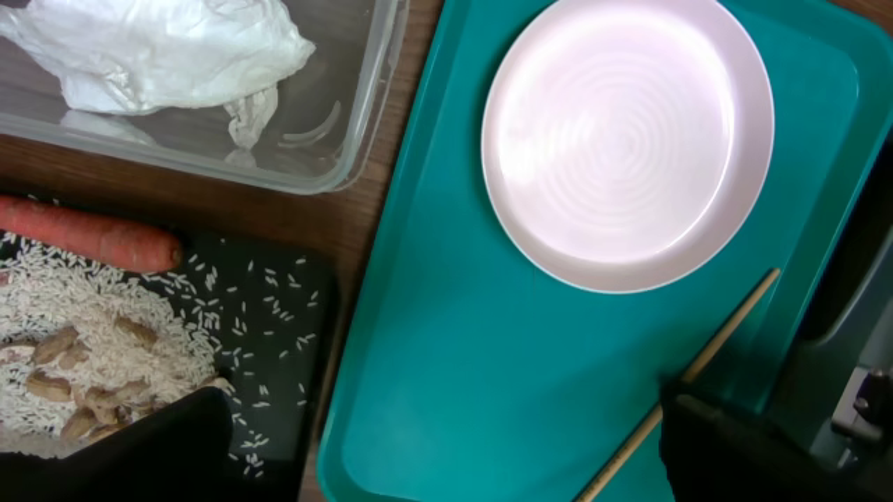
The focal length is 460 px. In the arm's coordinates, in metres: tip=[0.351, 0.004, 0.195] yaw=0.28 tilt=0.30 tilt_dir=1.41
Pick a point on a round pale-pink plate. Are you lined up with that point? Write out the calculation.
Round pale-pink plate: pixel (628, 138)
Going straight down, the gripper lands at: (405, 249)
Gap right in the image ≈ 0.142 m
Gap up in the image ≈ 0.070 m
Image right, in the arm's axes = (cos(yaw), sin(yaw)) = (cos(0.28), sin(0.28)) = (0.961, 0.276)
Image up, in the arm's axes = (-sin(yaw), cos(yaw)) = (-0.276, 0.961)
Move = gap right × image right + gap up × image up = 0.142 × (0.961, 0.276) + 0.070 × (-0.276, 0.961) = (0.117, 0.106) m
New position = tip + move = (0.351, 0.004) + (0.117, 0.106) = (0.468, 0.110) m
Length of the move = √(0.117² + 0.106²) = 0.158 m
Lined up (within 0.02 m)? 0.158 ≥ 0.02, so no
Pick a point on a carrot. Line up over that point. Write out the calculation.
Carrot: pixel (126, 244)
Going straight down, the gripper lands at: (405, 249)
Gap right in the image ≈ -0.153 m
Gap up in the image ≈ 0.009 m
Image right, in the arm's axes = (cos(yaw), sin(yaw)) = (cos(0.28), sin(0.28)) = (0.961, 0.276)
Image up, in the arm's axes = (-sin(yaw), cos(yaw)) = (-0.276, 0.961)
Move = gap right × image right + gap up × image up = -0.153 × (0.961, 0.276) + 0.009 × (-0.276, 0.961) = (-0.150, -0.034) m
New position = tip + move = (0.351, 0.004) + (-0.150, -0.034) = (0.201, -0.030) m
Length of the move = √((-0.150)² + (-0.034)²) = 0.154 m
Lined up to begin with (within 0.02 m)? 0.154 ≥ 0.02, so no
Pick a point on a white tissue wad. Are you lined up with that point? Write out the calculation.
White tissue wad: pixel (141, 56)
Going straight down, the gripper lands at: (405, 249)
Gap right in the image ≈ -0.129 m
Gap up in the image ≈ 0.103 m
Image right, in the arm's axes = (cos(yaw), sin(yaw)) = (cos(0.28), sin(0.28)) = (0.961, 0.276)
Image up, in the arm's axes = (-sin(yaw), cos(yaw)) = (-0.276, 0.961)
Move = gap right × image right + gap up × image up = -0.129 × (0.961, 0.276) + 0.103 × (-0.276, 0.961) = (-0.152, 0.063) m
New position = tip + move = (0.351, 0.004) + (-0.152, 0.063) = (0.199, 0.067) m
Length of the move = √((-0.152)² + 0.063²) = 0.165 m
Lined up (within 0.02 m)? 0.165 ≥ 0.02, so no
